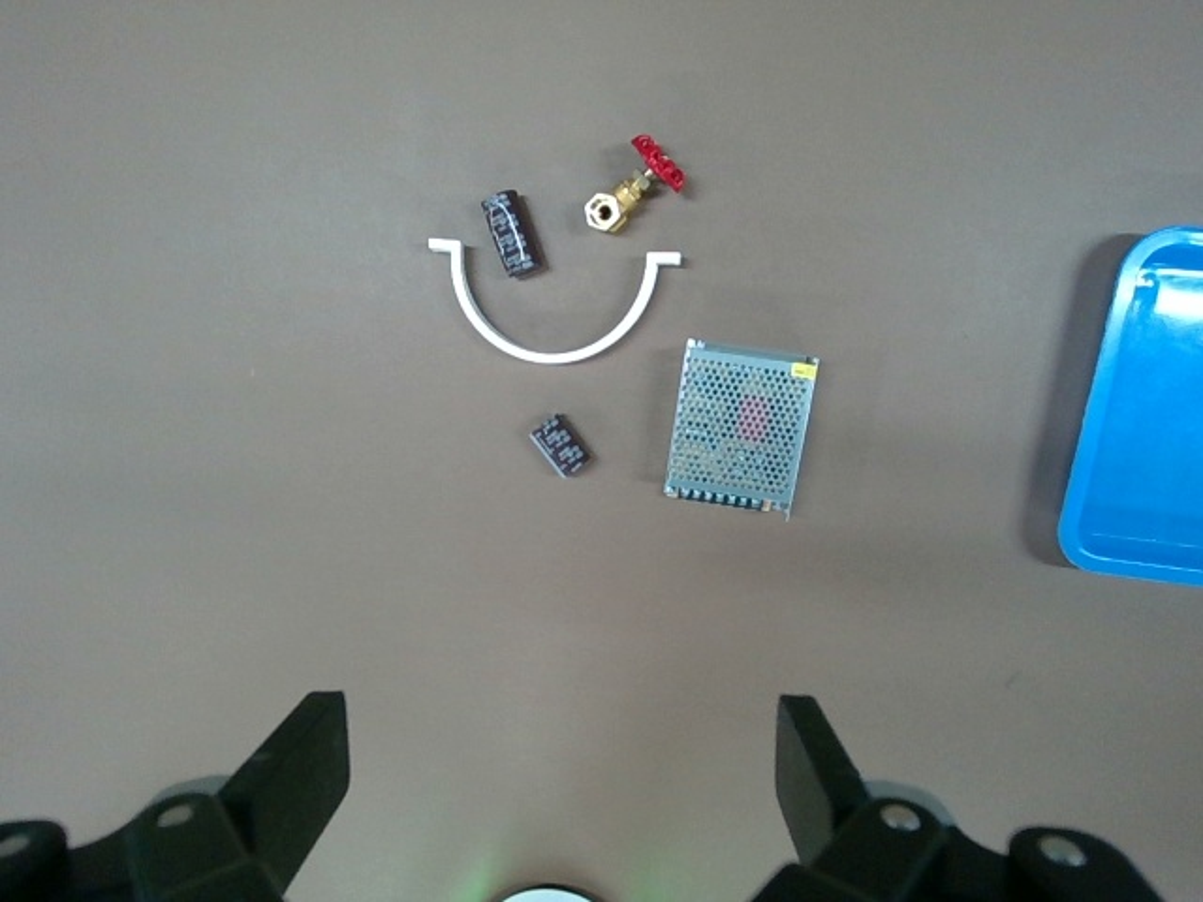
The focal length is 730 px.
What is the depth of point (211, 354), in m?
0.62
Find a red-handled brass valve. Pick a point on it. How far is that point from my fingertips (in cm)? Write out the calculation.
Where the fingertips would meet: pixel (561, 734), depth ≈ 16.4 cm
Red-handled brass valve: pixel (608, 211), depth ≈ 56.7 cm
Ahead = object depth - fingertip depth = 56.7 - 16.4 = 40.3 cm
Right of the fingertips ≈ 1.1 cm
Down from the fingertips ≈ -25.5 cm
Straight-line distance = √(ahead² + right² + down²) = √(40.3² + 1.1² + (-25.5)²) = 47.7 cm
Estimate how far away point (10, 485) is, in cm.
66.0
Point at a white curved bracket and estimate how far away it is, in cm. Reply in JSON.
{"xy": [444, 245], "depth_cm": 56.9}
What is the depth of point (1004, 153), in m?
0.55
